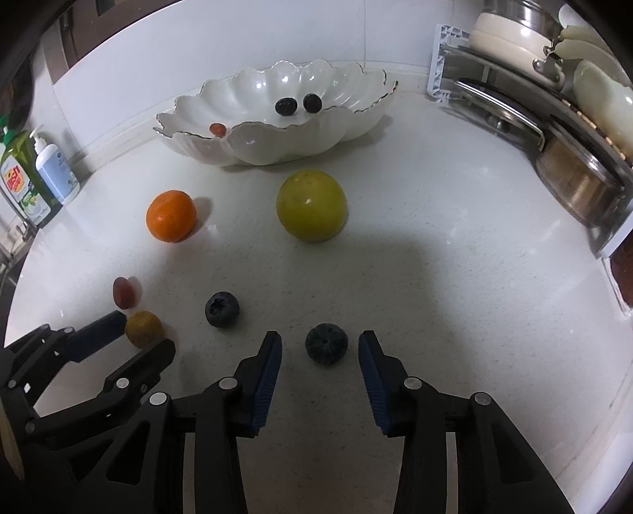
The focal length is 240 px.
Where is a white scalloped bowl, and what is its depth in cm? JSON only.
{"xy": [357, 97], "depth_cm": 25.5}
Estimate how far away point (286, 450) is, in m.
0.10
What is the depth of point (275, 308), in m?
0.15
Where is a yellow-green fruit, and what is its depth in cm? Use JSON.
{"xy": [311, 200], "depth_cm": 14.4}
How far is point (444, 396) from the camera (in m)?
0.07
